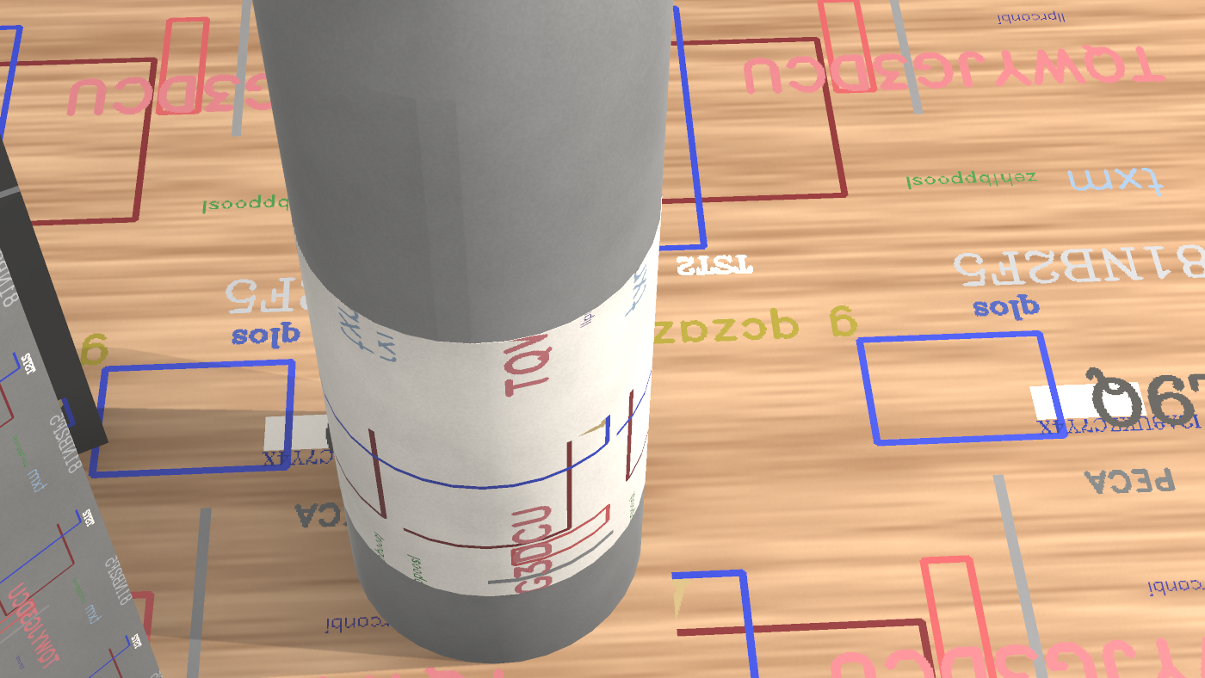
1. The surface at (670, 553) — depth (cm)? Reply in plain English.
Roughly 56.8 cm from the viewpoint.
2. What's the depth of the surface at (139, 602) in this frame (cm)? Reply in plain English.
Roughly 55.5 cm from the viewpoint.
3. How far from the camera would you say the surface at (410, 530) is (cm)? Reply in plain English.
Around 49.4 cm.
